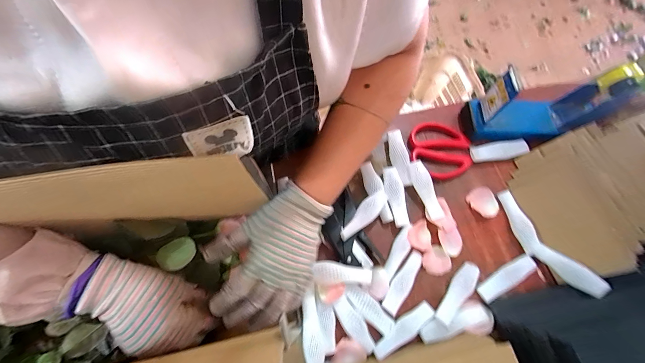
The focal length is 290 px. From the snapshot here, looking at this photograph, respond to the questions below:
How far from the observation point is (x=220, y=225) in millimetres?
348

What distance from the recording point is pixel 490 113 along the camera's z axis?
42.2cm

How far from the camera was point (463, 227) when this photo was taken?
41.9 cm

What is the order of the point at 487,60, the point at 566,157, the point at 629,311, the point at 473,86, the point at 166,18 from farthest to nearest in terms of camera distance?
the point at 487,60, the point at 473,86, the point at 566,157, the point at 629,311, the point at 166,18

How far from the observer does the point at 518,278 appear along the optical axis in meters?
0.399

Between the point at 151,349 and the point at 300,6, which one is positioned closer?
the point at 300,6

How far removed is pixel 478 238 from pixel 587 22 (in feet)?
6.369

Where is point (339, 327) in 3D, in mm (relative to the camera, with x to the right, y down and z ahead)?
(22, 188, 367)

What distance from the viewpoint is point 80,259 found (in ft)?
0.872

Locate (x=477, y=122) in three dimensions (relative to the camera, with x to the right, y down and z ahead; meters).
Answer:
(0.241, -0.092, 0.442)

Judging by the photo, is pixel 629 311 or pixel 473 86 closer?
pixel 629 311

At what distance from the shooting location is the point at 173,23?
15.1cm

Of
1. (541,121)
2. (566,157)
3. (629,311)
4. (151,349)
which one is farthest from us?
(541,121)

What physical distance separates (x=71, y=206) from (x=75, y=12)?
0.174m

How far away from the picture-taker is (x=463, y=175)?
0.443 m

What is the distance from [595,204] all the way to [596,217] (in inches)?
0.67

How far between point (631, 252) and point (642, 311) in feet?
0.220

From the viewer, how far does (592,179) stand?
383 millimetres

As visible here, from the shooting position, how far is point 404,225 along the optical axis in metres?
0.403

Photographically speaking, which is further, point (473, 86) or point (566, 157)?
point (473, 86)

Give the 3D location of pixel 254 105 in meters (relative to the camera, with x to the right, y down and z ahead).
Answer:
(-0.047, -0.053, 0.198)

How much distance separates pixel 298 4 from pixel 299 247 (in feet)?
0.702

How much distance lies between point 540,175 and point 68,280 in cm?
58.5
